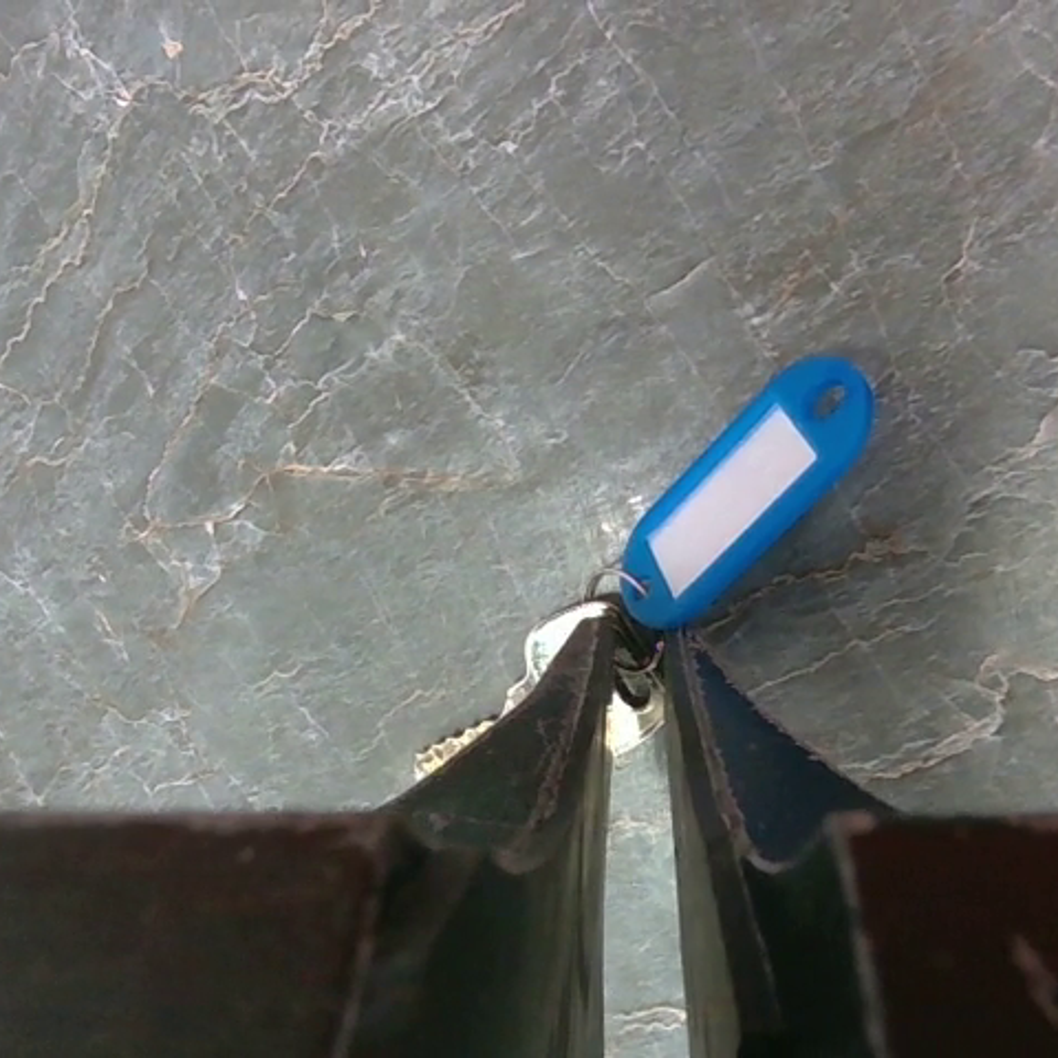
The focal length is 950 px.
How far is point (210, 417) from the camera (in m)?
0.174
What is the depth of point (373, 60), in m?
0.154
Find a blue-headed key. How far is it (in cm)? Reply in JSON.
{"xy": [761, 474], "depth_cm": 13.5}
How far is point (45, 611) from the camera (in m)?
0.193
